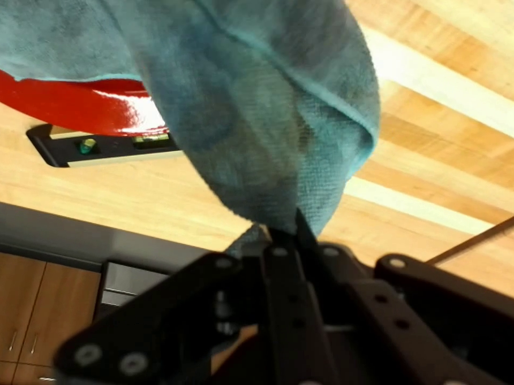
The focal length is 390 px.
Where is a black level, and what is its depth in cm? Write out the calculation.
Location: (105, 147)
Edge pixels: (33, 144), (171, 155)
Apparent size = √((171 − 33)² + (155 − 144)²) = 138 px
Real size ≈ 12.0 cm
Distance = focal length × real size / apparent size = 390 × 12.0 / 138 = 33.9 cm
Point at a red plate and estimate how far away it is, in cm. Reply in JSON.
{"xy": [73, 107], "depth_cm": 30.0}
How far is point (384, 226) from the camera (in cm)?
48.5
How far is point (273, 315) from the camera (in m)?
0.090
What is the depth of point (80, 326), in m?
2.383
